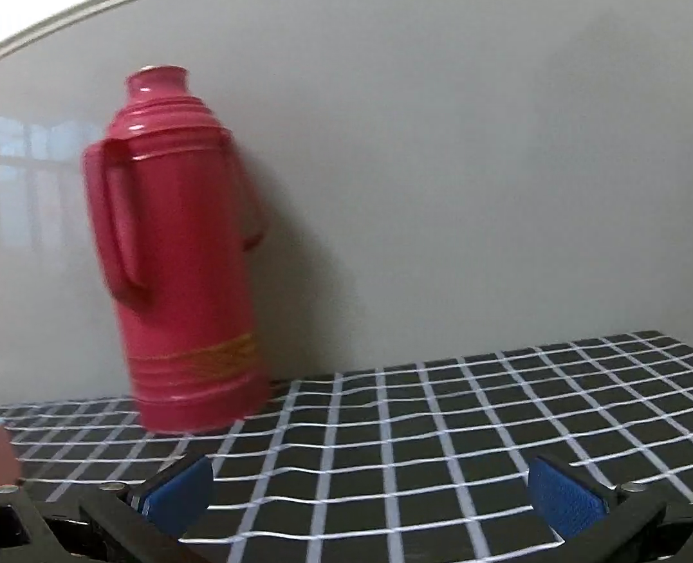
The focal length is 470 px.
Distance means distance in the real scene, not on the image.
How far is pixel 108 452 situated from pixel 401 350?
0.352 metres

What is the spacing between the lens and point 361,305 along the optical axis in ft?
1.860

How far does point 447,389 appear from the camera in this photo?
0.462 metres

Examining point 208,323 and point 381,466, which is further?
point 208,323

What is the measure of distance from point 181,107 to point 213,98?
13.5cm

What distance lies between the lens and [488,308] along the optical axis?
1.843ft

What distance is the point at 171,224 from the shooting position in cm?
41.2

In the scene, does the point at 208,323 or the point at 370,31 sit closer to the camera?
the point at 208,323

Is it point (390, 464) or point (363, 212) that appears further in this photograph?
point (363, 212)

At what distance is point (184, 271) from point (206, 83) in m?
0.270

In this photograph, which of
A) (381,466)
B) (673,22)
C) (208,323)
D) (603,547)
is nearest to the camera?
(603,547)

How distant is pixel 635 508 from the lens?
0.226 feet

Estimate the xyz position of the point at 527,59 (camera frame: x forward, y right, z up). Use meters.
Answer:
(0.529, 0.222, 0.287)

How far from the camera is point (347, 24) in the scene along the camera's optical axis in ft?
1.750

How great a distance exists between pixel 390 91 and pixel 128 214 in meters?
0.329

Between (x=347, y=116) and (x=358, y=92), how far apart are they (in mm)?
33

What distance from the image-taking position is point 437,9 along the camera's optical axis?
1.728ft

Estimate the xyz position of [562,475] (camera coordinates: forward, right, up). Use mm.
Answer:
(103, 54, -47)

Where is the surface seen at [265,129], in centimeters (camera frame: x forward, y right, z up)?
(55.0, -9.7, 18.4)

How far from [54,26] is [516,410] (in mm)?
784

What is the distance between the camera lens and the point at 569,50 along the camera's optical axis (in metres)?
0.524

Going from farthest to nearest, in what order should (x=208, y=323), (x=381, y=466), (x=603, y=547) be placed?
(x=208, y=323)
(x=381, y=466)
(x=603, y=547)

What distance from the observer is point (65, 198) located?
1.862 ft
